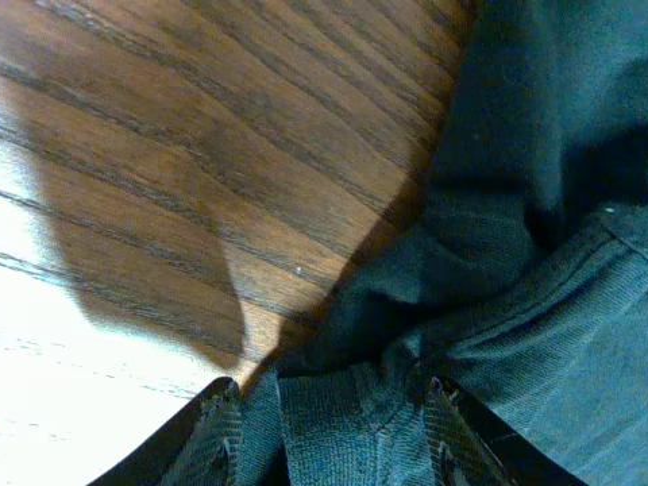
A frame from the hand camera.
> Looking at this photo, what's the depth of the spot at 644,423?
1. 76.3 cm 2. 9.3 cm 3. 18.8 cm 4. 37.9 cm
3
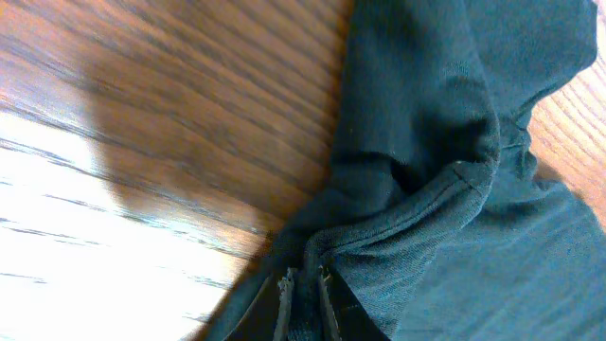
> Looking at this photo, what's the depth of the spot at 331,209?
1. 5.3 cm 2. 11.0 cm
2
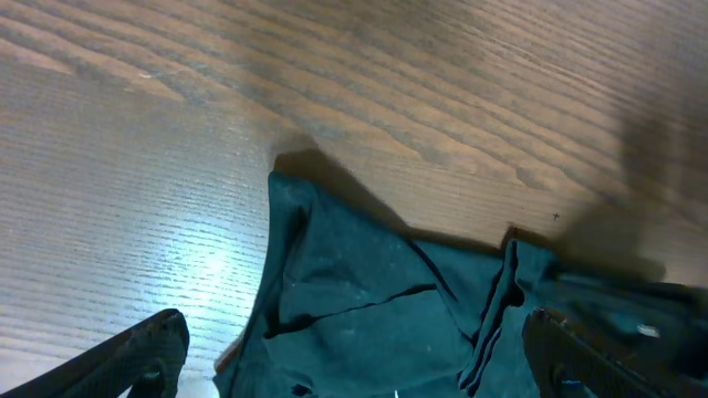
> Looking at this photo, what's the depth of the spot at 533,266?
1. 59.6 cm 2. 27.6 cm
2
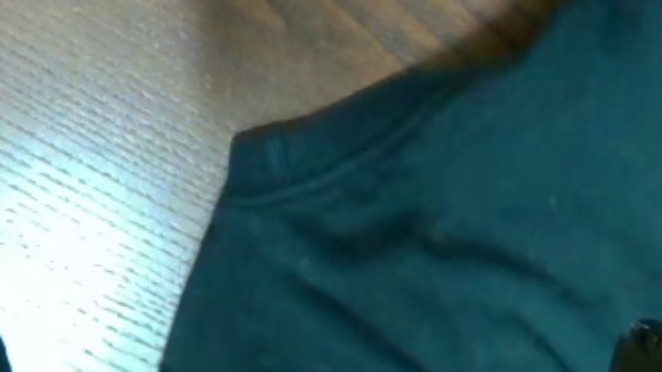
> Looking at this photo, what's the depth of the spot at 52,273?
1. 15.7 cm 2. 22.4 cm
2
